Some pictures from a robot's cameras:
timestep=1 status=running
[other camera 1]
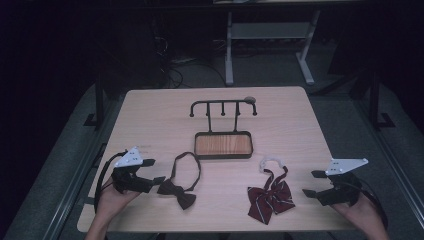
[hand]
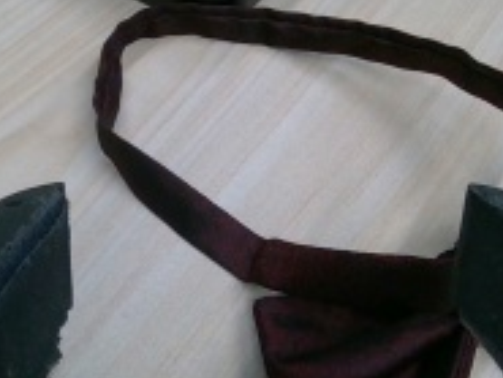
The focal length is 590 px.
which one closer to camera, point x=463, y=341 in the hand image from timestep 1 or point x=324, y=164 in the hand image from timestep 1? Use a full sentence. Weighing point x=463, y=341 in the hand image from timestep 1 against point x=324, y=164 in the hand image from timestep 1 for camera distance, the nearer is point x=463, y=341 in the hand image from timestep 1.
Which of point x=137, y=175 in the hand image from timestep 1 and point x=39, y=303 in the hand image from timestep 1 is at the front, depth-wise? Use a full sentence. Looking at point x=137, y=175 in the hand image from timestep 1 and point x=39, y=303 in the hand image from timestep 1, what sits nearer the lens is point x=39, y=303 in the hand image from timestep 1.
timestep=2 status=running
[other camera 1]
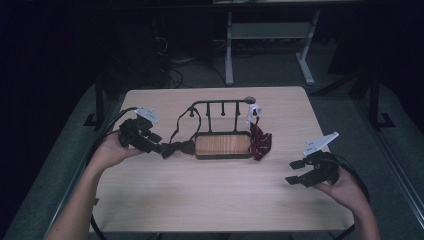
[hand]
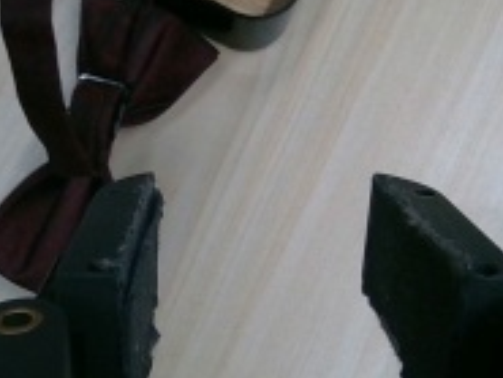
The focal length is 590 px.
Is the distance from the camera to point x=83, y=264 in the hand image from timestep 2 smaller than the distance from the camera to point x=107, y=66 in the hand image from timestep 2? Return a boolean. True
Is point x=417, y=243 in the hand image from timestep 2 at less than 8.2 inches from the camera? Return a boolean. True
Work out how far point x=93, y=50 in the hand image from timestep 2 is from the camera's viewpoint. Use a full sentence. Point x=93, y=50 in the hand image from timestep 2 is at a depth of 8.7 inches.
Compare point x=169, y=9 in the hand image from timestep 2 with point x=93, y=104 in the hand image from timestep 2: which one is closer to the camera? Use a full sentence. For point x=169, y=9 in the hand image from timestep 2 versus point x=93, y=104 in the hand image from timestep 2, closer to the camera is point x=93, y=104 in the hand image from timestep 2.
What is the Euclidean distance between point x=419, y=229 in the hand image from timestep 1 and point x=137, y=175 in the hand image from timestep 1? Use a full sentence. The distance from point x=419, y=229 in the hand image from timestep 1 to point x=137, y=175 in the hand image from timestep 1 is 3.6 inches.
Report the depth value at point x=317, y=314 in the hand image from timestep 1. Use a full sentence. Relative to the camera, point x=317, y=314 in the hand image from timestep 1 sits at a depth of 6.5 inches.
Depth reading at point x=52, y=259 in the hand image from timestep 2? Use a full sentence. The distance from the camera to point x=52, y=259 in the hand image from timestep 2 is 8.1 inches.
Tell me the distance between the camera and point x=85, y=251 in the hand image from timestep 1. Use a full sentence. Relative to the camera, point x=85, y=251 in the hand image from timestep 1 sits at a depth of 6.9 inches.
